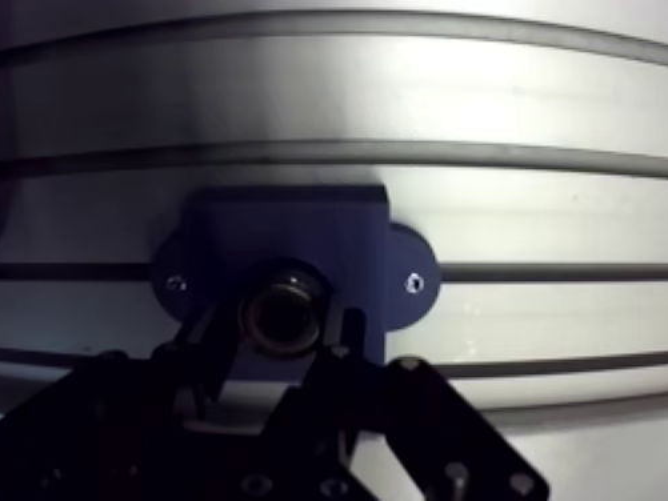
[INFO] the point at x=448, y=255 depth (from camera): 20.4 centimeters.
[INFO] measured depth of the point at x=607, y=95: 17.7 centimeters.
[INFO] camera range to the point at x=550, y=171: 19.1 centimeters.
[INFO] estimated depth of the point at x=344, y=68: 17.9 centimeters.
[INFO] the point at x=35, y=47 camera distance: 18.1 centimeters.
[INFO] the point at x=140, y=97 depth (from camera): 18.5 centimeters.
